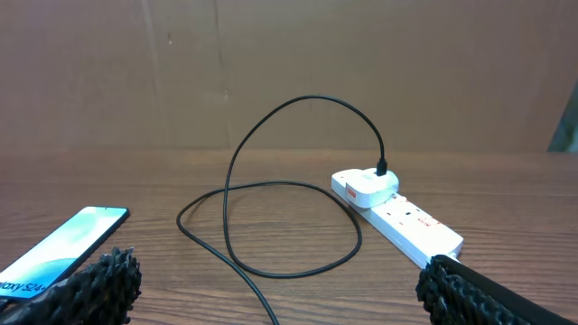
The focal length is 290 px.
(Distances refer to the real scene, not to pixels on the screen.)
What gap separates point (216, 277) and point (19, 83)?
2.166 feet

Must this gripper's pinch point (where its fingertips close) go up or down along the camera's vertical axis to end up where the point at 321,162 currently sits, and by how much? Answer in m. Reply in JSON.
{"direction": "up", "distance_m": 0.033}

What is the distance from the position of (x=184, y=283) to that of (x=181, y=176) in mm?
258

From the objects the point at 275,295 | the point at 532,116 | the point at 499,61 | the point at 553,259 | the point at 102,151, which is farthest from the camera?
the point at 102,151

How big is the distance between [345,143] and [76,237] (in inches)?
19.31

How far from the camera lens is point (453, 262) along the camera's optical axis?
0.276ft

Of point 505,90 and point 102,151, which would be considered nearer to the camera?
point 505,90

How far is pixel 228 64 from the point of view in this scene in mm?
579

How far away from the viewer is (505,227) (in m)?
0.388

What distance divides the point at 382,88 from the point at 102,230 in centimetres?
52.6

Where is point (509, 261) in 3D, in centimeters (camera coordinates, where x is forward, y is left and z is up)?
(33.5, -25.8, -11.6)

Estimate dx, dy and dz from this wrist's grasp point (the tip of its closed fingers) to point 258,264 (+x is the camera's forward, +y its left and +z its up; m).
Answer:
(0.246, 0.032, -0.085)

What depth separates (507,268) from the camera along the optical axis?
326mm

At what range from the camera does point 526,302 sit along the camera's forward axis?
6.3cm

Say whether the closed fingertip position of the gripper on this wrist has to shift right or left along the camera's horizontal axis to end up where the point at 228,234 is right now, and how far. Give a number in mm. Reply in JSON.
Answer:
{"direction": "left", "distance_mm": 76}

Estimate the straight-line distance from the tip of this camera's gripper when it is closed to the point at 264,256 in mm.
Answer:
269

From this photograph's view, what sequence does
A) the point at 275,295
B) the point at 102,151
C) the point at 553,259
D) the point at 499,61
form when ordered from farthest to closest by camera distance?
1. the point at 102,151
2. the point at 499,61
3. the point at 553,259
4. the point at 275,295

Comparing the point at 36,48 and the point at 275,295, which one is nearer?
the point at 275,295

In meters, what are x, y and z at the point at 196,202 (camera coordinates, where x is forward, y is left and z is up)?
(0.458, 0.140, -0.065)

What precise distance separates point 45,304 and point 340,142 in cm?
59.3

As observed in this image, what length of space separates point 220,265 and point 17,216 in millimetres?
344

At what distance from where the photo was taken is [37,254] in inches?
13.81

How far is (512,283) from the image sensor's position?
0.307 meters

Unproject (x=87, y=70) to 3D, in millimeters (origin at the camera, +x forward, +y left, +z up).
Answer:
(607, 416, 189)

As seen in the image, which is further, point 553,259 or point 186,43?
point 186,43

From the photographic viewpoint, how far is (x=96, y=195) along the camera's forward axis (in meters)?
0.485

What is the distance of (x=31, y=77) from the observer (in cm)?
62.2
